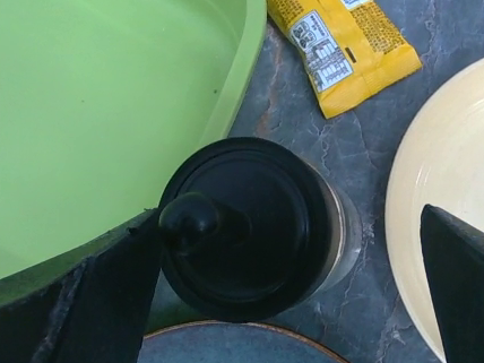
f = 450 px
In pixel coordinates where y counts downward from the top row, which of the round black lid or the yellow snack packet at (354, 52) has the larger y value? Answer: The round black lid.
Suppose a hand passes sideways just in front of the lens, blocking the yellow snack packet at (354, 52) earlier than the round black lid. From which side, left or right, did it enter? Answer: Right.
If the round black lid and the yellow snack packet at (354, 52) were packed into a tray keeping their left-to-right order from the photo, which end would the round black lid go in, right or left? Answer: Left.
